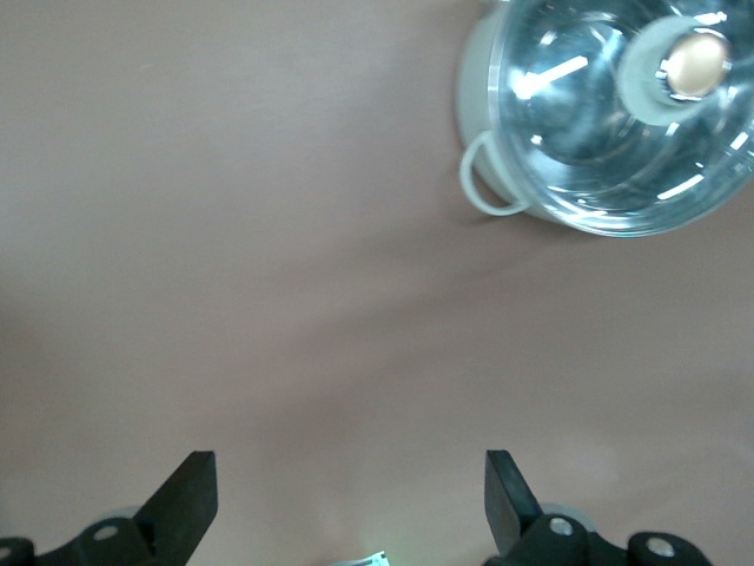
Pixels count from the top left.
To face the lid at (621, 99) head-on, the hand should translate 18.9 centimeters to the right and 18.6 centimeters up.
Only counting the approach direction, the lid at (621, 99) is forward of the fingertip plane by 19.0 centimeters.
